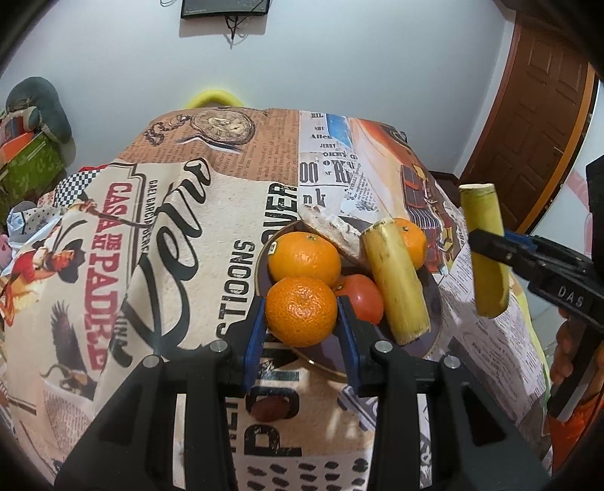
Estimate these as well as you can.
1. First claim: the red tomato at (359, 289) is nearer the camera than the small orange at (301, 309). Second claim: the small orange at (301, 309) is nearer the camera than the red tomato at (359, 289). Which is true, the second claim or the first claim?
the second claim
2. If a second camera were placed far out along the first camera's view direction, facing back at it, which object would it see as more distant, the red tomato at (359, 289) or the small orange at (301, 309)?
the small orange
